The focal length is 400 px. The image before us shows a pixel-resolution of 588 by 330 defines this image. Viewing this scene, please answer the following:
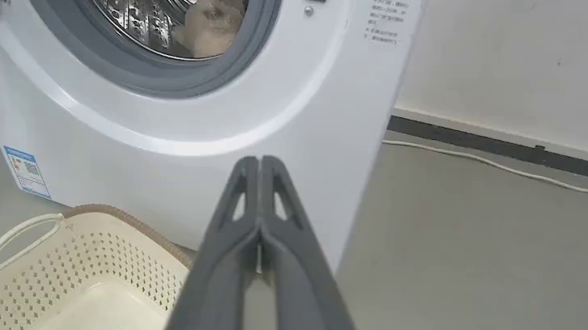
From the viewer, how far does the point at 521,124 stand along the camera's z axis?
3.128 ft

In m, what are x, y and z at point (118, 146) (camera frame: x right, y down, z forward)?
(-0.255, -0.026, 0.551)

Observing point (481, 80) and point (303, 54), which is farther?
point (481, 80)

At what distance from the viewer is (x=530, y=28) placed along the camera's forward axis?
822mm

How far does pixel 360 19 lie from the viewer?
354 millimetres

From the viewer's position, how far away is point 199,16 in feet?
1.86

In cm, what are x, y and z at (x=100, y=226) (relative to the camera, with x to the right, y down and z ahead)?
(-28.7, 9.2, 56.5)

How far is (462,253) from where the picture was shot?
30.88 inches

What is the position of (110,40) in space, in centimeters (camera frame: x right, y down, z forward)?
(-25.9, -17.7, 52.7)

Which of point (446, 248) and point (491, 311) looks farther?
point (446, 248)

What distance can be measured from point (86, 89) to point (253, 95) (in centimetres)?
25.4

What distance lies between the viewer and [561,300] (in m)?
0.73

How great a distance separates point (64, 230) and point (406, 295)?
1.825 feet

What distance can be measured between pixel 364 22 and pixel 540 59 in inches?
26.61

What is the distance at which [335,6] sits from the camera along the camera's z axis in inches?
14.57

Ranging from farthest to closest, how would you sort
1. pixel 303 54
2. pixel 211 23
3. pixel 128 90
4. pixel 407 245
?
pixel 407 245 → pixel 211 23 → pixel 128 90 → pixel 303 54

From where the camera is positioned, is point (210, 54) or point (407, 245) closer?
point (210, 54)

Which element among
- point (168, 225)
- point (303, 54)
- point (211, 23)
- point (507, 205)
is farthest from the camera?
point (507, 205)

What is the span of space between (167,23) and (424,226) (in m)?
0.65

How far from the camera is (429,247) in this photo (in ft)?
2.58

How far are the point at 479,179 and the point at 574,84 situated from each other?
0.895 feet

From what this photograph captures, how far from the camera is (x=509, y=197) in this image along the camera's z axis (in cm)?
91.4

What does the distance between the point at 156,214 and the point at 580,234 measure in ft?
2.74
